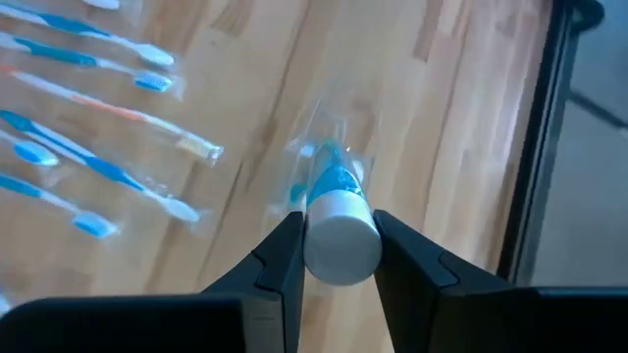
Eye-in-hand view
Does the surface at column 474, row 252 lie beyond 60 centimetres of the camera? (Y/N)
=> N
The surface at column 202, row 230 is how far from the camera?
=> Depth: 31.3 centimetres.
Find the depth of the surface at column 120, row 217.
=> It's 29.2 centimetres away.
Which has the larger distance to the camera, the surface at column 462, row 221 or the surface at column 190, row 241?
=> The surface at column 462, row 221, by depth.
